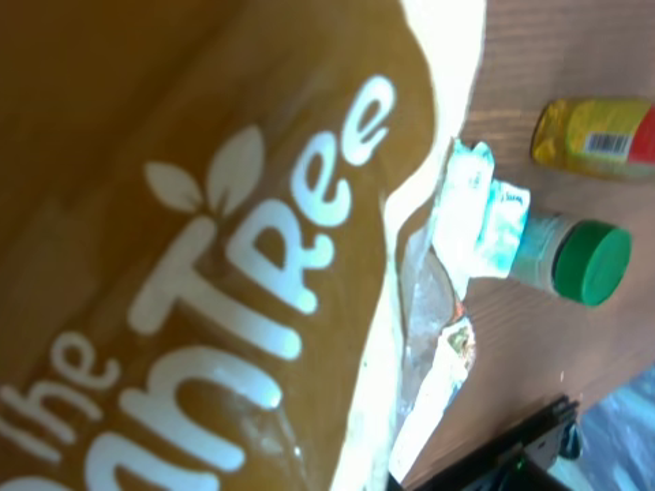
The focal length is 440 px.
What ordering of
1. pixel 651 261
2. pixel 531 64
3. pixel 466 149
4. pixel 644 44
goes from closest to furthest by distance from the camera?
pixel 466 149
pixel 531 64
pixel 644 44
pixel 651 261

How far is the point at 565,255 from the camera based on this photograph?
0.35 metres

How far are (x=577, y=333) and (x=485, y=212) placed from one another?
12.30 inches

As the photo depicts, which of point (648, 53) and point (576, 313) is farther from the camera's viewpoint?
point (576, 313)

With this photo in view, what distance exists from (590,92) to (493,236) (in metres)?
0.18

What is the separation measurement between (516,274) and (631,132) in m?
0.13

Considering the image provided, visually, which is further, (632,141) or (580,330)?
(580,330)

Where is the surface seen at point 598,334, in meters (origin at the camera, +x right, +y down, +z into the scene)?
(0.351, 0.116, 0.592)

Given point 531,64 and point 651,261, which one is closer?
point 531,64

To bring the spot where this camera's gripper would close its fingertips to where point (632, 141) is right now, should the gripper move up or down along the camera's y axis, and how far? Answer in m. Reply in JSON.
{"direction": "up", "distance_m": 0.110}

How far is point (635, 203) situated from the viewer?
0.54 metres

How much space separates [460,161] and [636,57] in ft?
0.90

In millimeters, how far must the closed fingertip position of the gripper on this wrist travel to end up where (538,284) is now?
326

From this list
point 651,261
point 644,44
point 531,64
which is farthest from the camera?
point 651,261

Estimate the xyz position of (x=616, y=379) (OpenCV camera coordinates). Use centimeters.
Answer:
(42.5, 19.9, 67.3)

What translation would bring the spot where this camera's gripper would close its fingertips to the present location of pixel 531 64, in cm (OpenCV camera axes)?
(16.8, -17.8, 26.5)

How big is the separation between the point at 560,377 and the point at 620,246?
27.6 cm

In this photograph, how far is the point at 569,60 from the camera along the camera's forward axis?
1.270 ft

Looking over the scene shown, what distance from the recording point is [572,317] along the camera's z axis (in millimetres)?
533

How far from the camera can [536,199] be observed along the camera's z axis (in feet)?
1.38

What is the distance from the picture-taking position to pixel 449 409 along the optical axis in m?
0.45

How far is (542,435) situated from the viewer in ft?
1.73

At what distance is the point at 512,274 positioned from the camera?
0.38 meters

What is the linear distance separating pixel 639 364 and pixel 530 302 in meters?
0.39

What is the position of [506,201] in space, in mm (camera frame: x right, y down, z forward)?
(139, -34, 352)

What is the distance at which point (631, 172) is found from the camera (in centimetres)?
34.3
